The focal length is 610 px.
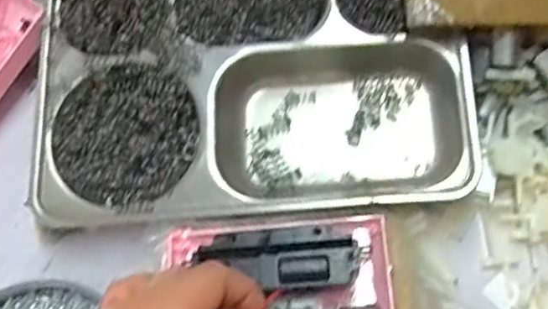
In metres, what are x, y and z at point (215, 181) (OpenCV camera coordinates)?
(-0.036, 0.017, 0.389)

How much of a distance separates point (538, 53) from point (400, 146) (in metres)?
0.114

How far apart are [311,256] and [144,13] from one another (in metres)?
0.198

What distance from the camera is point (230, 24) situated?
16.29 inches

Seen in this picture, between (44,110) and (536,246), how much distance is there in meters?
0.334

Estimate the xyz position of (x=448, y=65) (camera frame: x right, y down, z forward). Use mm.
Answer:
(113, -58, 380)

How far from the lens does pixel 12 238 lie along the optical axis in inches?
17.14

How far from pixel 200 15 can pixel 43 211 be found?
15.9 cm

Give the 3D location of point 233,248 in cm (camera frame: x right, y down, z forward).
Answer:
(-2.3, 5.4, 36.2)

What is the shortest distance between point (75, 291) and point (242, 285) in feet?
0.439

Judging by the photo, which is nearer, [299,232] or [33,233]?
[299,232]

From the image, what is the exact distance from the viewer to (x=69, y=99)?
41.7 cm

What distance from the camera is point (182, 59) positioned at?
406mm

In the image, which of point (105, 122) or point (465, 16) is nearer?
point (465, 16)

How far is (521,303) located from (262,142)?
0.650 ft

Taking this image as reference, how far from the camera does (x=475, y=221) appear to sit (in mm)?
398

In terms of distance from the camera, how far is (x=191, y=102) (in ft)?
1.331

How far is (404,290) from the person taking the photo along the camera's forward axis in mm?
355

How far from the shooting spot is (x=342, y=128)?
1.373 ft

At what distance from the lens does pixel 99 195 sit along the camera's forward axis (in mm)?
408

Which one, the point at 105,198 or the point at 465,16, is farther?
the point at 105,198
